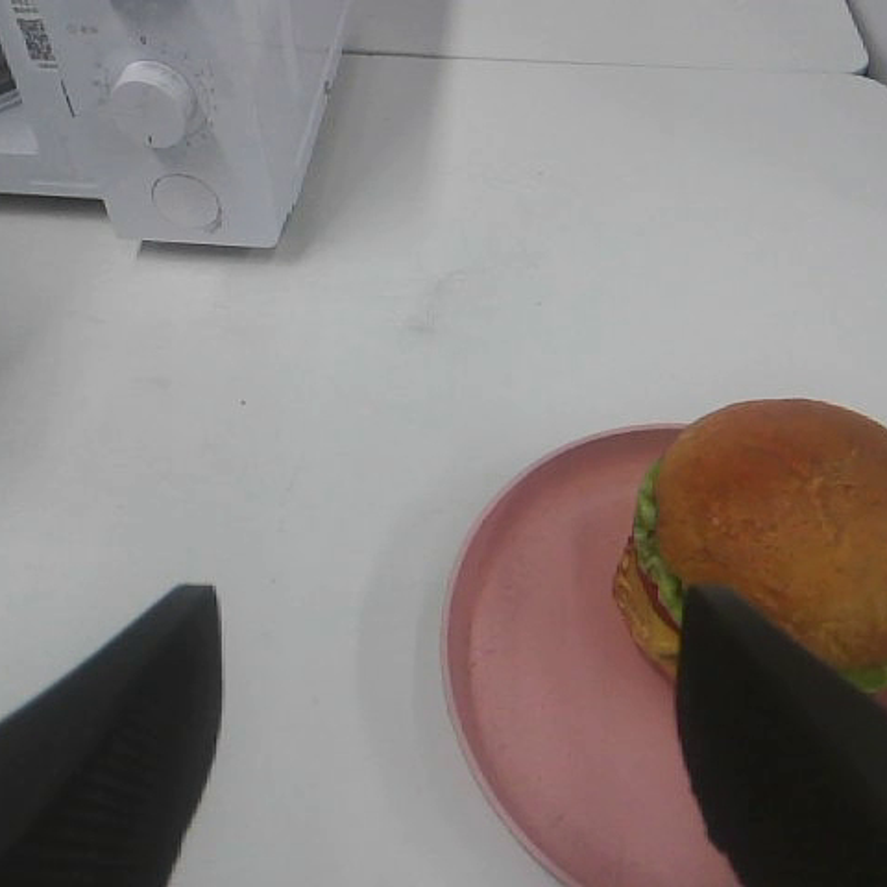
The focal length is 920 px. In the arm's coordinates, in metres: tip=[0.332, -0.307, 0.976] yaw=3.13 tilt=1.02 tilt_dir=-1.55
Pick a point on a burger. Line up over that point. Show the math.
Burger: pixel (804, 527)
Where the gripper would land: below the picture
Gap right in the picture ≈ 0.105 m
Gap up in the picture ≈ 0.095 m
Picture right, in the arm's axes = (cos(yaw), sin(yaw)) = (cos(3.13), sin(3.13)) = (-1.000, 0.012)
Picture up, in the arm's axes = (-sin(yaw), cos(yaw)) = (-0.012, -1.000)
Move = gap right * picture right + gap up * picture up = 0.105 * (-1.000, 0.012) + 0.095 * (-0.012, -1.000) = (-0.106, -0.094) m
Goal = tip + move = (0.332, -0.307) + (-0.106, -0.094) = (0.226, -0.401) m
Length of the move = sqrt((-0.106)^2 + (-0.094)^2) = 0.142 m
Already lined up (within 0.02 m)? 0.142 >= 0.02, so no
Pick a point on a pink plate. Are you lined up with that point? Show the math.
Pink plate: pixel (546, 703)
Where the gripper would land: below the picture
Gap right in the picture ≈ 0.027 m
Gap up in the picture ≈ 0.073 m
Picture right, in the arm's axes = (cos(yaw), sin(yaw)) = (cos(3.13), sin(3.13)) = (-1.000, 0.012)
Picture up, in the arm's axes = (-sin(yaw), cos(yaw)) = (-0.012, -1.000)
Move = gap right * picture right + gap up * picture up = 0.027 * (-1.000, 0.012) + 0.073 * (-0.012, -1.000) = (-0.028, -0.073) m
Goal = tip + move = (0.332, -0.307) + (-0.028, -0.073) = (0.304, -0.380) m
Length of the move = sqrt((-0.028)^2 + (-0.073)^2) = 0.078 m
Lined up (within 0.02 m)? 0.078 >= 0.02, so no
